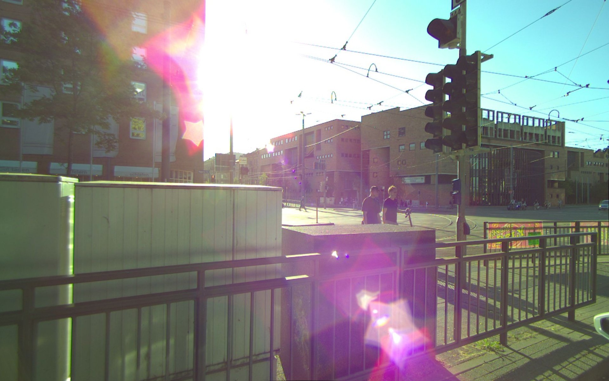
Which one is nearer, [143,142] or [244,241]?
[244,241]

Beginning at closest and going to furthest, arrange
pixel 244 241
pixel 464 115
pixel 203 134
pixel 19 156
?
1. pixel 464 115
2. pixel 244 241
3. pixel 19 156
4. pixel 203 134

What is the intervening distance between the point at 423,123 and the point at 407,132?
66.0 metres

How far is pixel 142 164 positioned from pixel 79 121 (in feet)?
50.7

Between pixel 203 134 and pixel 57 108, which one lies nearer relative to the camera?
pixel 57 108

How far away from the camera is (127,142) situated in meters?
24.9

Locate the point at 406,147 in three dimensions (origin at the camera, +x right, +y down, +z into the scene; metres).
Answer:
(21.53, -9.35, 67.44)

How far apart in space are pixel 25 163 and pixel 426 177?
227 feet

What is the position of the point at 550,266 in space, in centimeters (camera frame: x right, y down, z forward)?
(525, 153, 674)

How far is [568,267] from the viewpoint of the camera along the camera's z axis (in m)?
6.57

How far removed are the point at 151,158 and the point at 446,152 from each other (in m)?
20.9

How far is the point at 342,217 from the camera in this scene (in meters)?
22.8

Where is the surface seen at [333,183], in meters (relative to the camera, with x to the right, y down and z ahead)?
(6.64, -2.10, 77.85)

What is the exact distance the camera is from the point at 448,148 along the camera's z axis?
508cm

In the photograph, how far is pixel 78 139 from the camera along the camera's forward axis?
76.3 ft

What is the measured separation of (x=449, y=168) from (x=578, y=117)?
163ft

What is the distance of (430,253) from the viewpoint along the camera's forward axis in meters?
8.63

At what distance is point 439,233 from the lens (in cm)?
1348

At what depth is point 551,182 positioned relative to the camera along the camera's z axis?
78238 mm

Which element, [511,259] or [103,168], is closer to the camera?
[511,259]

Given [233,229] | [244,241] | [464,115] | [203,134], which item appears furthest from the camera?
[203,134]

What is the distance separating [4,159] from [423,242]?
2697 cm

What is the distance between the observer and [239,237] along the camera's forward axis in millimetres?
11526
